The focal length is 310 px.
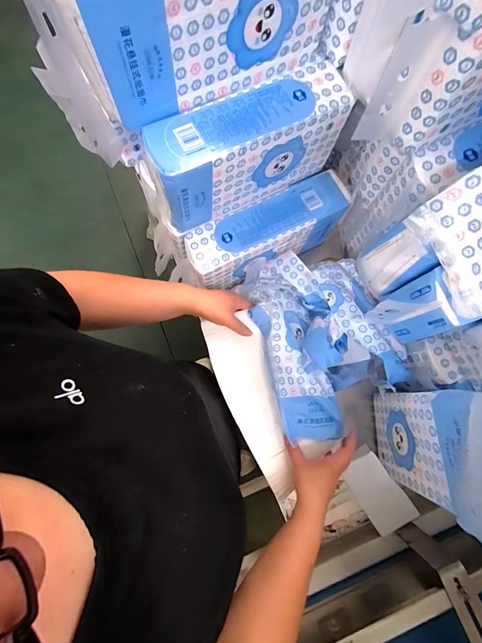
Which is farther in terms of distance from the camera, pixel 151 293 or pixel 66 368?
pixel 151 293

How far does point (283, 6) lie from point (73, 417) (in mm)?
505

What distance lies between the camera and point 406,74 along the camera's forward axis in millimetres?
356

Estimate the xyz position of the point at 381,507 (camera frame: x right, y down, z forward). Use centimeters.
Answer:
(28.3, 37.4, 62.0)

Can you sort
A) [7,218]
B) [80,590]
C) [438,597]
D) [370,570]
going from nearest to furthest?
[80,590] < [438,597] < [370,570] < [7,218]

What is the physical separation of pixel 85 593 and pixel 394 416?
1.780ft

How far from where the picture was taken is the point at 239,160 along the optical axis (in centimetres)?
45.1

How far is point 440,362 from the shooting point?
21.23 inches

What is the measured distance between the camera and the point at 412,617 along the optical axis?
457 mm

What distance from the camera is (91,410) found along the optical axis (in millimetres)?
250

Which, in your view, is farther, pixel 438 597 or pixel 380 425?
pixel 380 425

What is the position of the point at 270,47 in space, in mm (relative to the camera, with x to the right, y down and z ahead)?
(39, -366, 412)

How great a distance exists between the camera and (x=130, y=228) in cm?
168.9

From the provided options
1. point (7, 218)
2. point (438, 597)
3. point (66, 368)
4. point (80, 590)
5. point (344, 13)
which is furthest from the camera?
point (7, 218)

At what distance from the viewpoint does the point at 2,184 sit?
4.793ft

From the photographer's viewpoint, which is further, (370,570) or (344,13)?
(370,570)

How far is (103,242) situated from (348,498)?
1654 mm

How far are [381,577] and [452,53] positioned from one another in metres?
0.80

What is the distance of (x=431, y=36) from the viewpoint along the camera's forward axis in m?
0.31

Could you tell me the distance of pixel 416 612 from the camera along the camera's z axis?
1.506ft

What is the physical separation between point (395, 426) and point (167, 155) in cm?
58.6

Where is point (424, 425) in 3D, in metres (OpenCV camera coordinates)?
(0.273, 0.155, 0.459)

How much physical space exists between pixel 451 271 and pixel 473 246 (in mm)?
37
